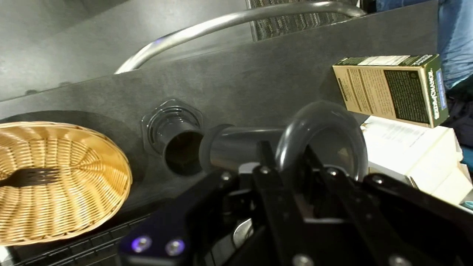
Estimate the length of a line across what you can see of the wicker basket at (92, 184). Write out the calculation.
Actual span ≈ 15.4 cm
Edge pixels: (66, 123), (66, 239)
Span in pixels = 239 - 123 = 116 px
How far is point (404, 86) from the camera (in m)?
0.405
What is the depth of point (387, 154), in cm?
48.2
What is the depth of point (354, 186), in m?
0.112
